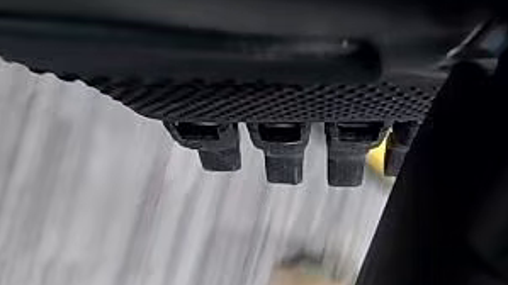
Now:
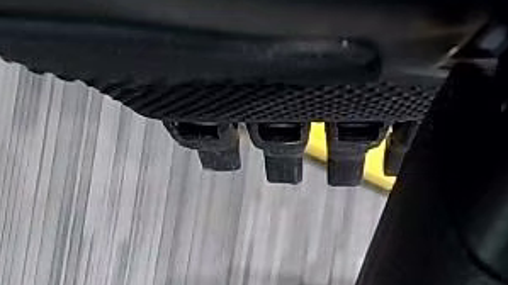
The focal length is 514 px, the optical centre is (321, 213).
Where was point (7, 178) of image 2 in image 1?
[128, 132]
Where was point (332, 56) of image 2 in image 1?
on the gripper
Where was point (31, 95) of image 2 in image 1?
hidden
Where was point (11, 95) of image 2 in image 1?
hidden
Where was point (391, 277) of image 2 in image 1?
on the gripper
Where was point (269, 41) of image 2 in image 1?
on the gripper
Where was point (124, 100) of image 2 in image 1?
on the gripper
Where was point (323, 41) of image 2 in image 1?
on the gripper
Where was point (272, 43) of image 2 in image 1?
on the gripper
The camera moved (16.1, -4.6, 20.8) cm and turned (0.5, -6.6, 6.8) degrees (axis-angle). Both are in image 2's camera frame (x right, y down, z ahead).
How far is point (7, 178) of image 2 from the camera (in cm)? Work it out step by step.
Same point in image 1: (128, 132)
Lens distortion: small
Corrected for the turn = (128, 132) rotated by (-0.5, 6.6, -6.8) degrees = (186, 159)
Shift in x = 186 - 7 = 179 px
Pixels from centre = 186 - 321 = -135 px
Depth = (focal length × move right - pixels from centre × move ahead) / shift = (514 × 16.1 - (-135) × 20.8) / 179 = (8275.4 - (-2808)) / 179 = 11083.4 / 179 = 61.9 cm
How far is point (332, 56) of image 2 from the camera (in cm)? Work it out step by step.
Same point in image 1: it moves with the camera, so can't triangulate
Depth ≈ 6.7 cm
